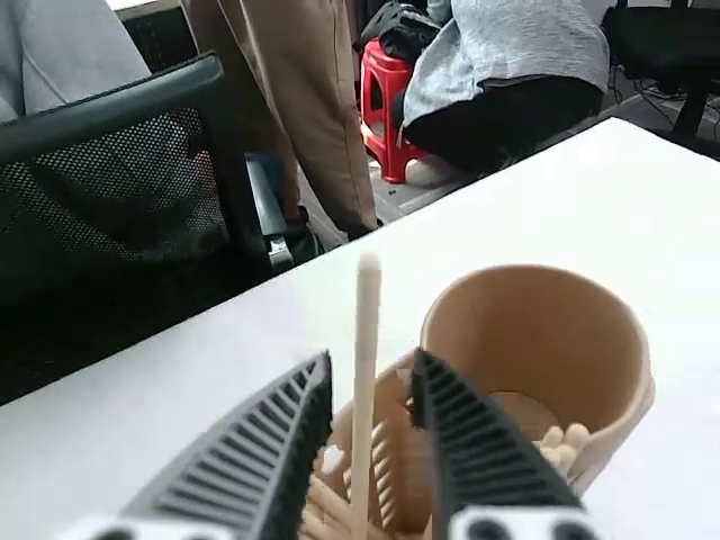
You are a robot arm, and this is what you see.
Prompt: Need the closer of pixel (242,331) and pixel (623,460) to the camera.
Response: Pixel (623,460)

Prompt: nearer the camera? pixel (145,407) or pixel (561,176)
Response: Pixel (145,407)

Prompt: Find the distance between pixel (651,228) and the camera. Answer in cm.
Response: Approximately 39.5 centimetres

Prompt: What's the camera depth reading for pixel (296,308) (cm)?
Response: Approximately 36.3 centimetres

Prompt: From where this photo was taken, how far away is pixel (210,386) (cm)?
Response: Approximately 32.9 centimetres

